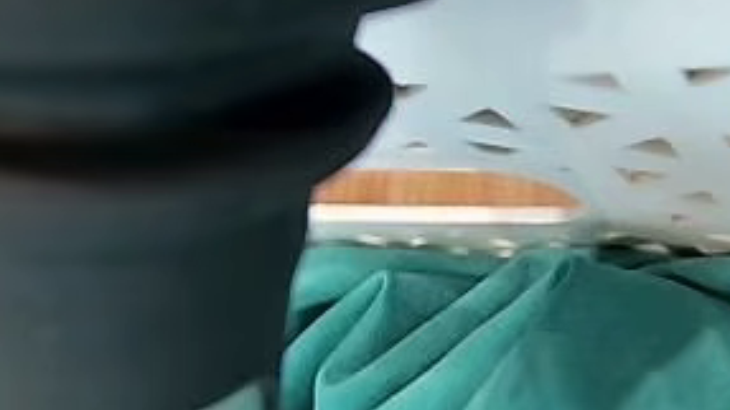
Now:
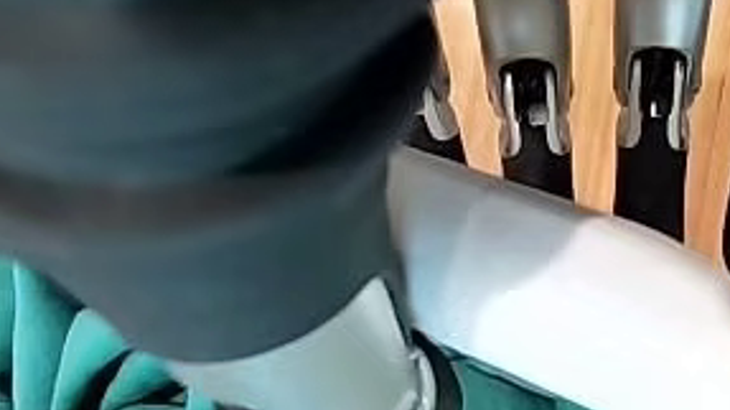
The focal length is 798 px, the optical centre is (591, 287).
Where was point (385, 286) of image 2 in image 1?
on the gripper
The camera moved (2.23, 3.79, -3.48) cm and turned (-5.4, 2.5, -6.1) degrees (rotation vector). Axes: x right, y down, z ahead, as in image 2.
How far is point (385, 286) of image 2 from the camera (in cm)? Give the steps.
In image 1: it moves with the camera, so can't triangulate
Estimated depth: about 6.7 cm
